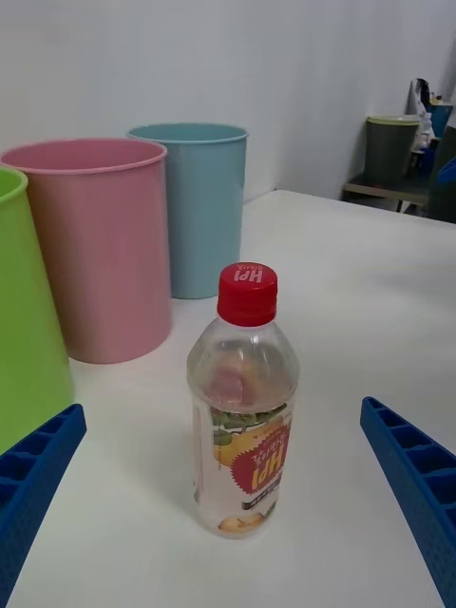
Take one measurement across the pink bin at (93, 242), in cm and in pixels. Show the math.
Real size: about 26.6 cm
Edge pixels: (82, 138), (89, 362)
Size in the image = sqrt((89 - 82)^2 + (362 - 138)^2) = 224 px
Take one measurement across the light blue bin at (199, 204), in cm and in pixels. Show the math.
Real size: about 26.8 cm
Edge pixels: (188, 123), (188, 299)
Size in the image = 299 - 123 = 176 px
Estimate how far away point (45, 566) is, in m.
0.267
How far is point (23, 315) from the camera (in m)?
0.288
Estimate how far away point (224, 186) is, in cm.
47.9
